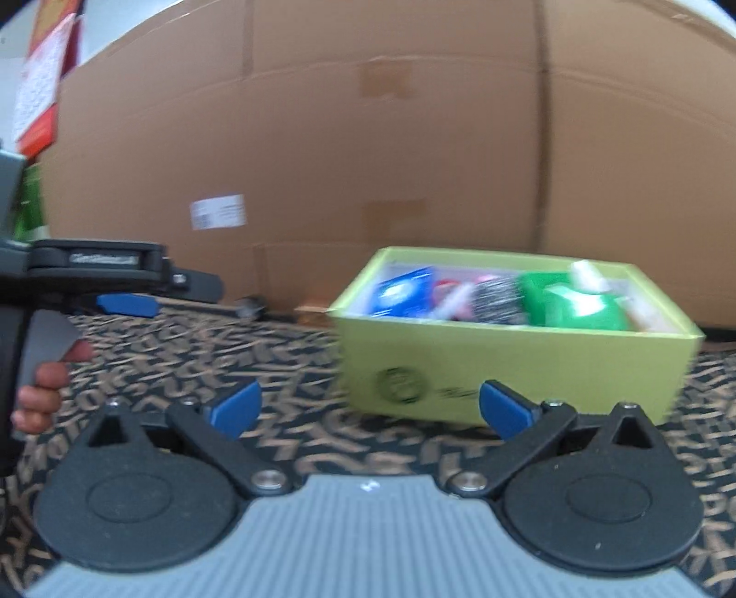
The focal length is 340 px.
The point at (109, 171) is less than 30 in from camera, true? (Y/N) -> Y.
The point at (643, 236) is less than 19 in from camera, true? (Y/N) -> Y.
The point at (480, 70) is less than 4.6 in from camera, true? (Y/N) -> N.
The point at (283, 207) is less than 10 in from camera, true? (Y/N) -> N.
The point at (244, 17) is less than 5 in from camera, true? (Y/N) -> N.
The point at (473, 314) is less than 20 in from camera, true? (Y/N) -> Y.
how far away is the point at (109, 171) from the point at (473, 314) -> 22.9 in.
